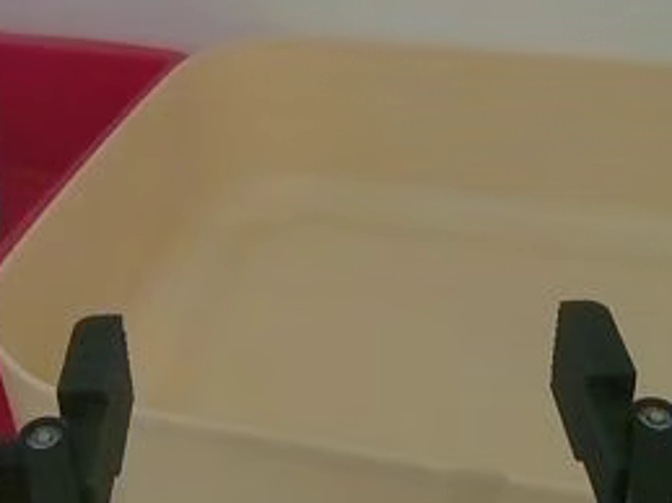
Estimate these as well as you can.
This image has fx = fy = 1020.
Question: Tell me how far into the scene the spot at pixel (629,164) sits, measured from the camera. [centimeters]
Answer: About 44.8 cm

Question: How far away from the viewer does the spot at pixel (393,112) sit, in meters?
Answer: About 0.450 m

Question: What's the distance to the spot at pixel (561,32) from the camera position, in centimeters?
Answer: About 43.9 cm

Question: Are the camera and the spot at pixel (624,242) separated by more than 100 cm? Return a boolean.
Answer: False

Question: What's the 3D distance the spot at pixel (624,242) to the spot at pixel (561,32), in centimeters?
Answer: About 9.4 cm

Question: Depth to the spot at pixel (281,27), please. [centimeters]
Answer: About 47.1 cm

